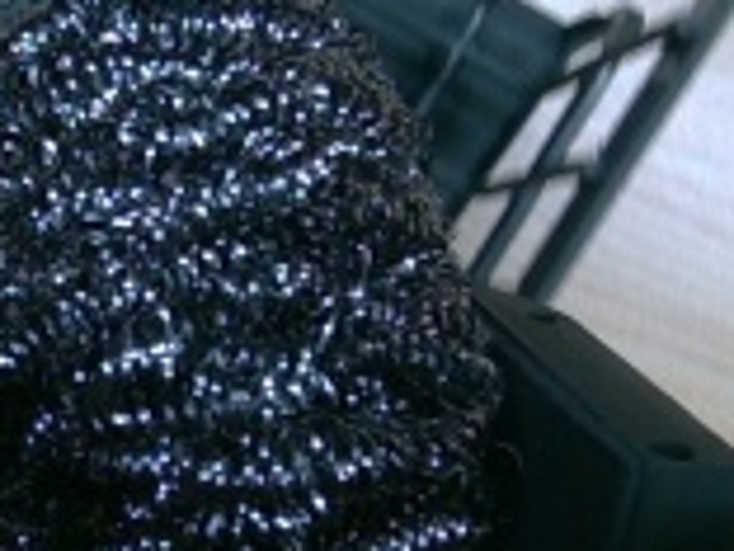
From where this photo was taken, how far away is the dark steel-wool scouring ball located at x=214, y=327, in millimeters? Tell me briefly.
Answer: It's about 69 millimeters away.
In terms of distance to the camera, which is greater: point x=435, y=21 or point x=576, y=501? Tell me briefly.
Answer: Probably point x=435, y=21.
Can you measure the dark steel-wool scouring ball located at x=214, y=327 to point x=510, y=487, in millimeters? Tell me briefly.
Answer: About 31 millimeters, straight-line.
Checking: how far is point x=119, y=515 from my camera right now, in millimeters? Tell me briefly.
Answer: It's about 69 millimeters away.
